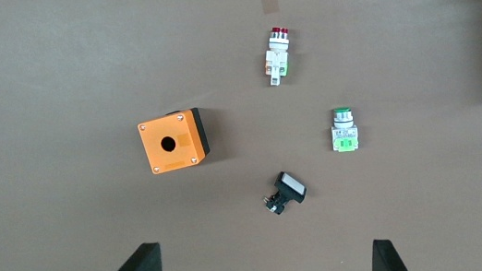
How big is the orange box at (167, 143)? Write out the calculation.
Real size ~ 8.8 cm
Endpoints: (145, 150), (204, 132)
Size in pixels = sqrt((204 - 145)**2 + (150 - 132)**2) = 62 px
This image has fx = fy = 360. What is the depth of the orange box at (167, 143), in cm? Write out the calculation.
Depth = focal length * real size / size in pixels = 360 * 8.8 / 62 = 51.1 cm
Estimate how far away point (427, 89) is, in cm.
54.3
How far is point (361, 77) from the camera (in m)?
0.544
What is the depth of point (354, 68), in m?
0.542
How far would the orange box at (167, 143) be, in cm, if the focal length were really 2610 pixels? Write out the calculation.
Depth = focal length * real size / size in pixels = 2610 * 8.8 / 62 = 370.5 cm
